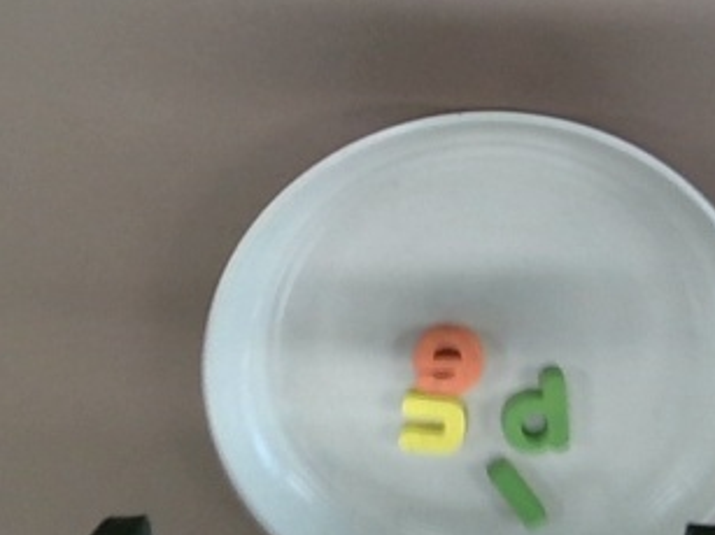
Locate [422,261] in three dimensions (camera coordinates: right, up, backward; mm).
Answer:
(24, 2, -322)

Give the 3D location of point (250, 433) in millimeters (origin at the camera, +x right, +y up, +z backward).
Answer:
(-37, -60, -339)

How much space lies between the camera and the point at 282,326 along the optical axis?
33.4 cm

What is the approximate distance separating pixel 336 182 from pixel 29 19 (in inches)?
4.67

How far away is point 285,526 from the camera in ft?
1.138

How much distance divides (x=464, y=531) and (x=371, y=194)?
0.460 ft

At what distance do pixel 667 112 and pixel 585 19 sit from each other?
0.140 feet

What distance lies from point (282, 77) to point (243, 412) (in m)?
0.120

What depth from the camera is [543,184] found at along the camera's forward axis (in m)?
0.305

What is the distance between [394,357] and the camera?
33.7cm

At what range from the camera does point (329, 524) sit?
355 mm

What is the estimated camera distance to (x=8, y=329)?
36.2cm

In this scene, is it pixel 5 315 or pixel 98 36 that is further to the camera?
pixel 5 315

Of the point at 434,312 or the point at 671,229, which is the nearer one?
the point at 671,229

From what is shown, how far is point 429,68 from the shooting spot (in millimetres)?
302

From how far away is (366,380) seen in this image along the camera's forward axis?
0.342 m

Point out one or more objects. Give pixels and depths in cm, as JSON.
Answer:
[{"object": "thin green bar", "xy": [513, 494], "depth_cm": 34.6}]

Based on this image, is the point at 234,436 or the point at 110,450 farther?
the point at 110,450
